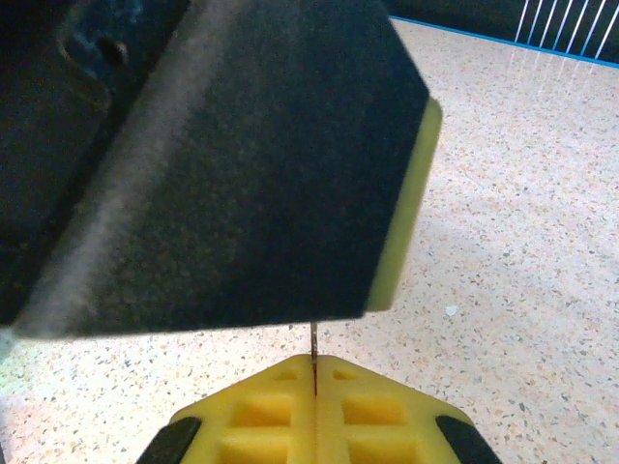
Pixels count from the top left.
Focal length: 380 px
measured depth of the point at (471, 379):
0.238 meters.
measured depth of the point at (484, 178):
0.359 meters.
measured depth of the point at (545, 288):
0.274 meters.
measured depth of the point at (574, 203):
0.325 meters.
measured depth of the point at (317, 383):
0.076 meters.
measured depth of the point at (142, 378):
0.267 meters.
